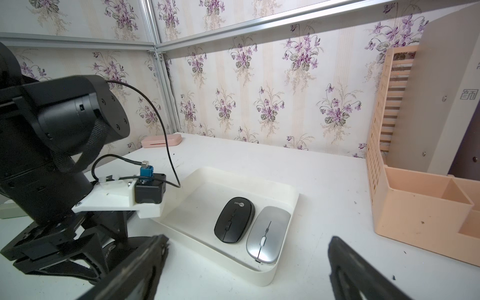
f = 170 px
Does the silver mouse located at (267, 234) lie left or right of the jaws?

right

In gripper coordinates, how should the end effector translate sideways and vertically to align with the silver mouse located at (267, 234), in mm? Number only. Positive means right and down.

[44, 162]

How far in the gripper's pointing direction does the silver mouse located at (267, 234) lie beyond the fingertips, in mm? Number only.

135

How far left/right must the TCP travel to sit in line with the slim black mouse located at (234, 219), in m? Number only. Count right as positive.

-0.014

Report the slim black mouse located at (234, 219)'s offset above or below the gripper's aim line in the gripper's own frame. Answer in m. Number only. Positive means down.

0.161

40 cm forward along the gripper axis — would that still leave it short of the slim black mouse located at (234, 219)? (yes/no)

No

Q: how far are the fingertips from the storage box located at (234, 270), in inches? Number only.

7.4

